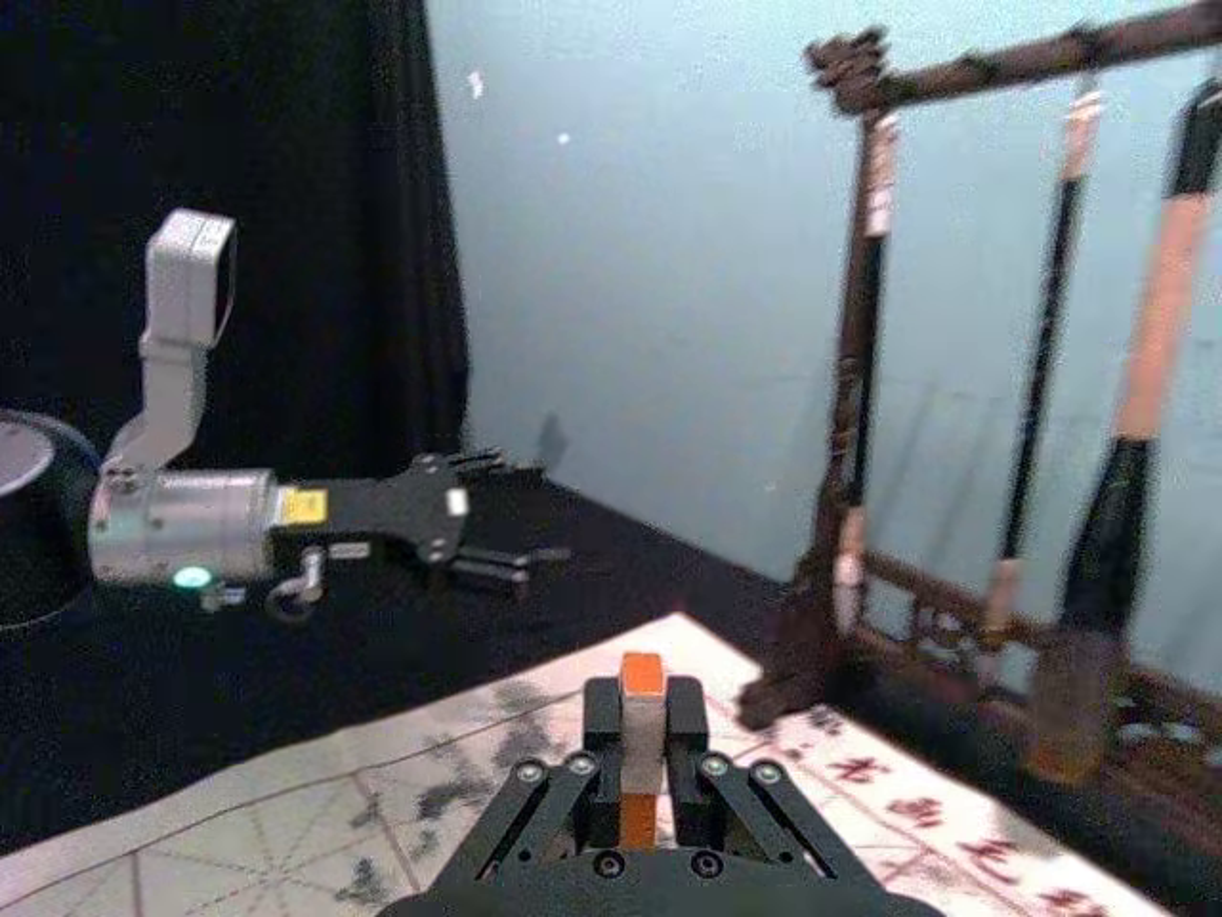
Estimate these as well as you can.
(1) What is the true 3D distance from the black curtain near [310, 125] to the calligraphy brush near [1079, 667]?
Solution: The distance from the black curtain near [310, 125] to the calligraphy brush near [1079, 667] is 92.1 cm.
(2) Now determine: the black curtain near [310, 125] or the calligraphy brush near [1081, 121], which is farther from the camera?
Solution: In this photo, of the black curtain near [310, 125] and the calligraphy brush near [1081, 121], the more distant one is the black curtain.
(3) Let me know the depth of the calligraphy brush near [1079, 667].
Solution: The z-distance from the camera to the calligraphy brush near [1079, 667] is 28.2 cm.
